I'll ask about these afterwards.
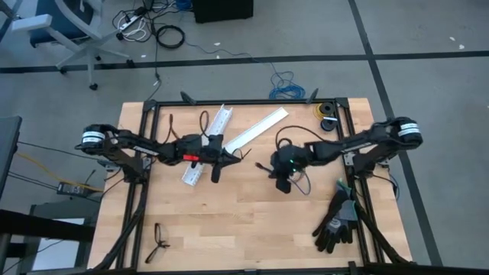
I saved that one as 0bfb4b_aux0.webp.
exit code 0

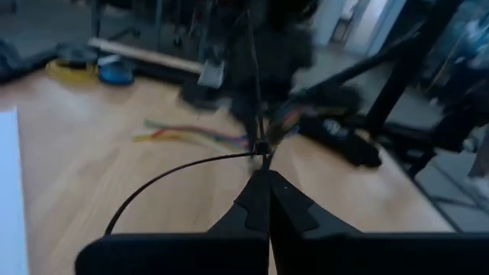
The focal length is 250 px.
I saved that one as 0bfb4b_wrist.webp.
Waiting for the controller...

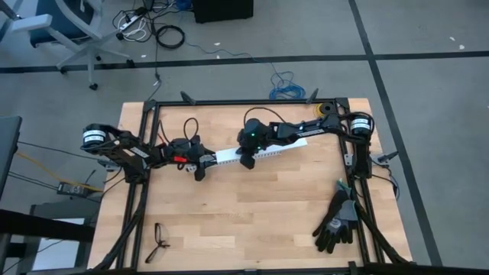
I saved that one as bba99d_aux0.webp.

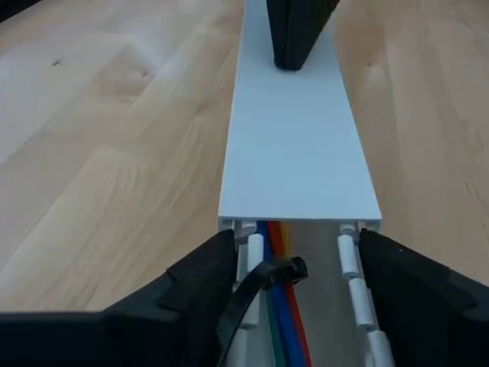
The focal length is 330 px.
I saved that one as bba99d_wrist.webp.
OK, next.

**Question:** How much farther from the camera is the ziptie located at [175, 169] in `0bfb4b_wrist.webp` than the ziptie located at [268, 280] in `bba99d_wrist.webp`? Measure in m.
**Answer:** 0.226 m.

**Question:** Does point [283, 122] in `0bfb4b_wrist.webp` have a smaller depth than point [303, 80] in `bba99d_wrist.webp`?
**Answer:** No.

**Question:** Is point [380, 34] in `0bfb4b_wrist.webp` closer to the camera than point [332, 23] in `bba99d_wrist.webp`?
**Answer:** No.

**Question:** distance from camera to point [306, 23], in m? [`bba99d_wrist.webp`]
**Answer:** Roughly 0.157 m.

